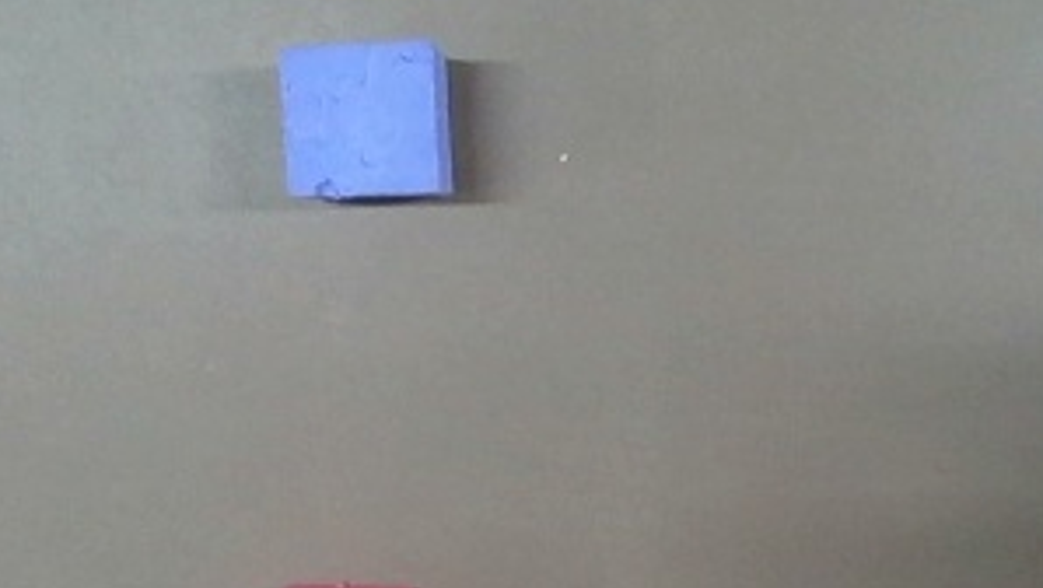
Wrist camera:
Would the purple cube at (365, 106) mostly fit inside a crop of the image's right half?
No.
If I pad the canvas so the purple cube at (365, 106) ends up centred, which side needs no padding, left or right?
Right.
